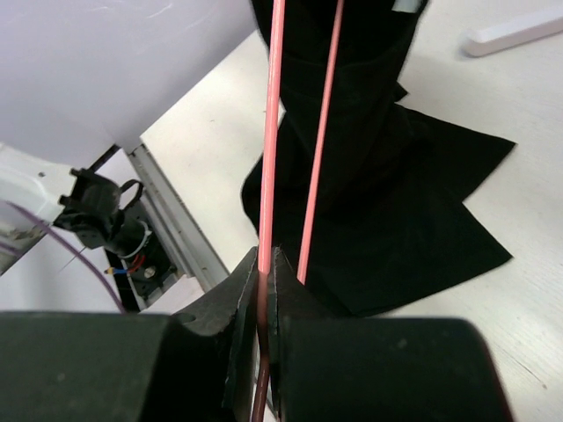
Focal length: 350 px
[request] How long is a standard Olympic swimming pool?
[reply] 50 metres
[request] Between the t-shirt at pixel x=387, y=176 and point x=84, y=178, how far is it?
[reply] 39.3cm.
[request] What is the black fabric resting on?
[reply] Table
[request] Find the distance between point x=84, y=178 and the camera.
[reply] 45.8cm.
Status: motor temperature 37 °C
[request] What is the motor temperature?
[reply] The motor temperature is 37 °C.
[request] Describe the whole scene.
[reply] Two pinkish-red strands run upwards from a dark gripper at the bottom of the view, in front of a black piece of fabric on a pale table. On the left, beyond the table's edge, there is black and white machinery with a purple cable. A white object lies at the top right.
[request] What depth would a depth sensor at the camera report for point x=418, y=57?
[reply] 50.0cm.
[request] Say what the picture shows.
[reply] A close-up view past a dark gripper shows black fabric on a pale tabletop, with two long pinkish-red strands running up the middle.
